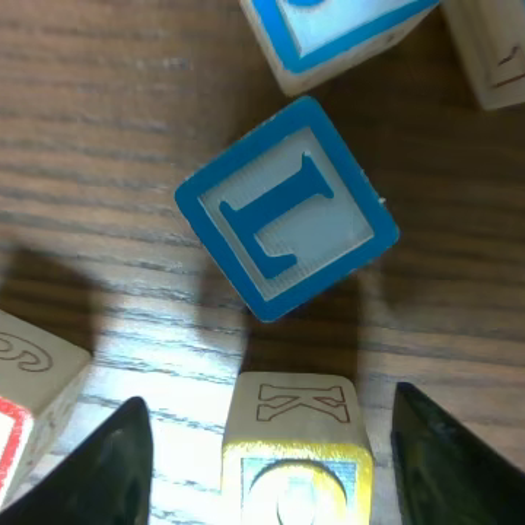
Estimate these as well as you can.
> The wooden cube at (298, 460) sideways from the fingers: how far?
0.8 centimetres right.
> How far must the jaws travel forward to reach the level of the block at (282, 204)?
About 0.7 centimetres, forward only.
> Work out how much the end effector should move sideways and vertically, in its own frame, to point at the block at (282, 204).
The gripper should go 0.4 centimetres right and 4.6 centimetres up.
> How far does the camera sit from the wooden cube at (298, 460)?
I'd say 9.2 centimetres.
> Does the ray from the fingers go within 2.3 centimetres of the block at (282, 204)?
no
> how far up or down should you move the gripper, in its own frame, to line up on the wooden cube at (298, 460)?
It's 0.3 centimetres down.
